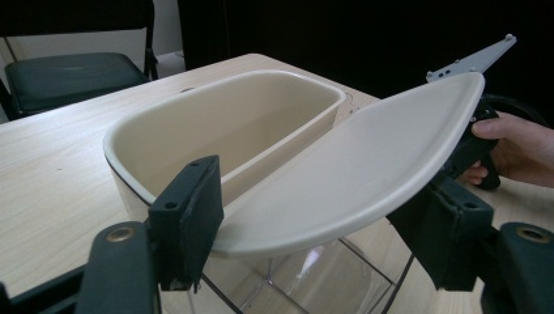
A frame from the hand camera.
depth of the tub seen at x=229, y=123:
21.7 cm
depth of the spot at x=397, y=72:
79.9 cm
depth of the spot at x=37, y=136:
34.3 cm
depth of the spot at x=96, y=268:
5.5 cm
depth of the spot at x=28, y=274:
21.6 cm
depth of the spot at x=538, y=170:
31.7 cm
